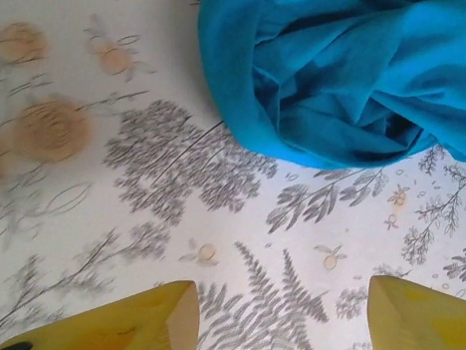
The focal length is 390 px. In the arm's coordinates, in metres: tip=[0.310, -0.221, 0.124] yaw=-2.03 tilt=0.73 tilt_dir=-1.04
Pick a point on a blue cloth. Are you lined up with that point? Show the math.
Blue cloth: at (364, 41)
Where the gripper would land, going straight down: (187, 256)
Error right in the picture ~ 0.081 m
Error up in the picture ~ 0.107 m
Picture right, in the arm's axes = (cos(yaw), sin(yaw)) = (cos(-2.03), sin(-2.03)) = (-0.443, -0.896)
Picture up, in the arm's axes = (-sin(yaw), cos(yaw)) = (0.896, -0.443)
Move = error right * picture right + error up * picture up = 0.081 * (-0.443, -0.896) + 0.107 * (0.896, -0.443) = (0.060, -0.120) m
Target = tip + move = (0.310, -0.221) + (0.060, -0.120) = (0.370, -0.341) m
Length of the move = sqrt(0.060**2 + (-0.120)**2) = 0.134 m
Lined up (within 0.02 m)? 0.134 >= 0.02, so no
